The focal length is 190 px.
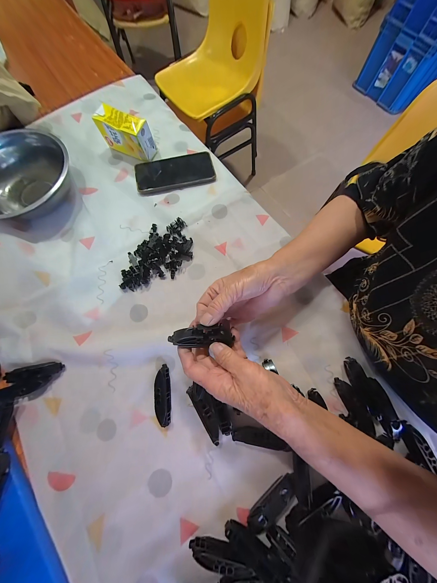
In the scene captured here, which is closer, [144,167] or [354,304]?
[354,304]

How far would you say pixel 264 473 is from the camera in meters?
0.264

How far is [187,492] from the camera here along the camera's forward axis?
0.863 ft

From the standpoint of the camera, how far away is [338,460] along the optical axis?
177mm

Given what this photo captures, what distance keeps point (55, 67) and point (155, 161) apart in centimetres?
47.7

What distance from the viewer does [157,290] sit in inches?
13.84

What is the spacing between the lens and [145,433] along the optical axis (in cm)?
28.2

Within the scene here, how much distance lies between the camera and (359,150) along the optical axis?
1.165 m

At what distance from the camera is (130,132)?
1.234 ft

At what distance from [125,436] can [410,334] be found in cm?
38.9

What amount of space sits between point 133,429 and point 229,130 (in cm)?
105.6

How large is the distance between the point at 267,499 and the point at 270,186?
4.131 feet

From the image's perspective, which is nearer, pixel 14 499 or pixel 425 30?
pixel 14 499

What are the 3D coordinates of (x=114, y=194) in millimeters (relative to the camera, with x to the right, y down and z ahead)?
(-216, -202, 404)

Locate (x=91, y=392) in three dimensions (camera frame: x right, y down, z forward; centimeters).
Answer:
(-19.7, 15.6, 30.2)

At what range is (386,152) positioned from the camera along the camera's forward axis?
0.655 meters

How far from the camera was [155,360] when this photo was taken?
306mm

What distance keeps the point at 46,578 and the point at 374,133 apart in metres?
1.951

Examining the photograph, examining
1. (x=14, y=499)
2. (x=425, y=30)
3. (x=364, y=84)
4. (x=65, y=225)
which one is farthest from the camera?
(x=364, y=84)

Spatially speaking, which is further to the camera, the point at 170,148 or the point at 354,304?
the point at 170,148

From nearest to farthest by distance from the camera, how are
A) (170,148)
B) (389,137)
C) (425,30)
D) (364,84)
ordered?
(170,148), (389,137), (425,30), (364,84)

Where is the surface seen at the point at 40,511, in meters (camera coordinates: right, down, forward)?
(-0.234, 0.290, 0.257)

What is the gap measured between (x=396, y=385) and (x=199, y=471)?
296mm
